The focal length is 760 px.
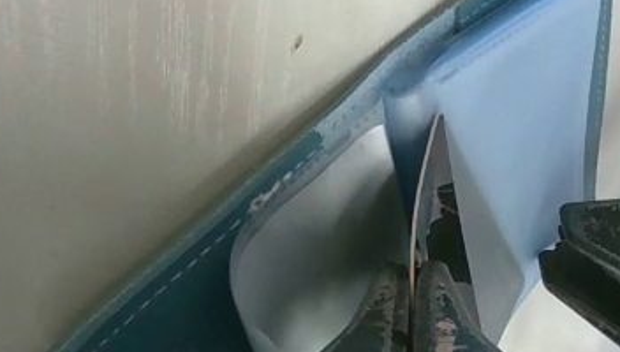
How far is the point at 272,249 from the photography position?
12.8cm

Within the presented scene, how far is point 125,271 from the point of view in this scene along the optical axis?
117 millimetres

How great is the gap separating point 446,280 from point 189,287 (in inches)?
1.67

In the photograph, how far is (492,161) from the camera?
16.3 centimetres

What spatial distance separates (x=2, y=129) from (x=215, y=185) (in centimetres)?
3.6

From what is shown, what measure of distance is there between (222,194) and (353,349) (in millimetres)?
39

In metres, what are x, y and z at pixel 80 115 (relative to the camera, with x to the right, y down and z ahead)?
(-0.029, -0.008, 0.104)

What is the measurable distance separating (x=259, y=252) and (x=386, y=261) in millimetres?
35

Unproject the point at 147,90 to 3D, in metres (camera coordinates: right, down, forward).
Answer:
(-0.022, -0.012, 0.109)

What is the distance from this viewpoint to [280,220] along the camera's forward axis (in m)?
0.129

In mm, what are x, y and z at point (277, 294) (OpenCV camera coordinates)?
(-5, 20, 132)

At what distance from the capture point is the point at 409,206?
151mm

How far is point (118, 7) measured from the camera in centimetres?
10.2

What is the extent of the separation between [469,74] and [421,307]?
0.169 feet

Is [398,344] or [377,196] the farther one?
[377,196]

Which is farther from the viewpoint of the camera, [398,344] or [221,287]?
[221,287]

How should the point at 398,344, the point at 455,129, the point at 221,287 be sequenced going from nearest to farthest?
the point at 398,344, the point at 221,287, the point at 455,129

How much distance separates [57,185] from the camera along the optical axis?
10.5 cm

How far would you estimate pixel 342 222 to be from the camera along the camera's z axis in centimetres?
13.9

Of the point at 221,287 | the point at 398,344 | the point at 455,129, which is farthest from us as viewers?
the point at 455,129

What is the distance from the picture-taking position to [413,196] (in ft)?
0.490

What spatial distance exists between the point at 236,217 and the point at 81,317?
27 mm

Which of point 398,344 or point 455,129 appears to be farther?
point 455,129
